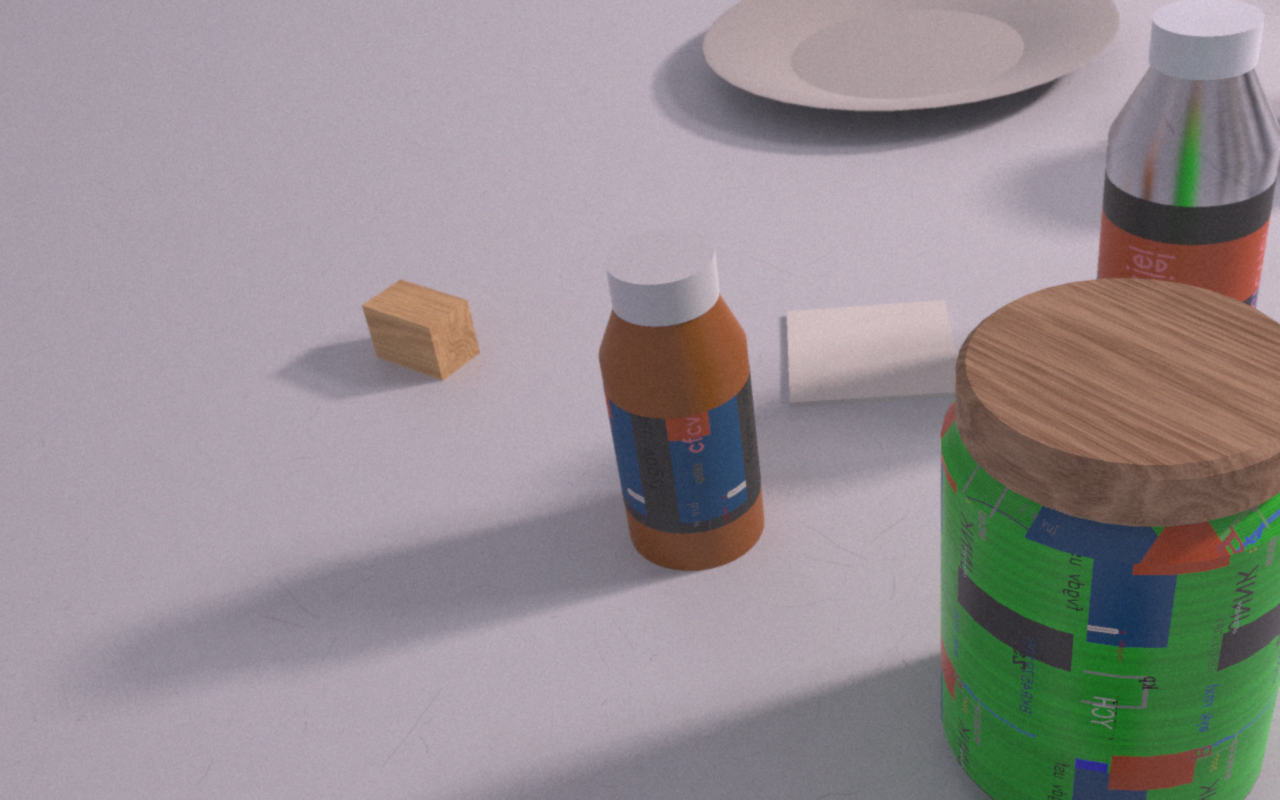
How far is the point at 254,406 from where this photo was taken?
19.92 inches

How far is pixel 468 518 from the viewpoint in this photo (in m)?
0.436

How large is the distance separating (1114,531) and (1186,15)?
0.669ft

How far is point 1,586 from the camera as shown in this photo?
0.438 meters

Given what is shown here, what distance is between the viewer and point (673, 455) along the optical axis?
0.376 metres

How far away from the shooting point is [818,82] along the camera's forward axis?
67.3 centimetres

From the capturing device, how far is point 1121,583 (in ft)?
0.844

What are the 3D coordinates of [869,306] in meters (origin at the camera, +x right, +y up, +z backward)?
(0.086, 0.035, -0.503)

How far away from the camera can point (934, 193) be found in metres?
0.572

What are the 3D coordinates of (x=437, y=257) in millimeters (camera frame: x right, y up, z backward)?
(-88, 62, -583)

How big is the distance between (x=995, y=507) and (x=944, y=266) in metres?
0.269

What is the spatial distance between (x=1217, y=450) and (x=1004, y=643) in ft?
0.209

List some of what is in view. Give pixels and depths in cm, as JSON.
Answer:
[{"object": "jar", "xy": [1112, 545], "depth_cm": 25.5}, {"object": "bottle", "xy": [680, 404], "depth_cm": 36.6}]

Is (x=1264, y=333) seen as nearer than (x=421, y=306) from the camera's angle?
Yes

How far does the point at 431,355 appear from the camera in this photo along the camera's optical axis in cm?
49.9

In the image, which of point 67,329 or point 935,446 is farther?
point 67,329

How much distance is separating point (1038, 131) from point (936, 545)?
0.926 ft

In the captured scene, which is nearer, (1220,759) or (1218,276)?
(1220,759)
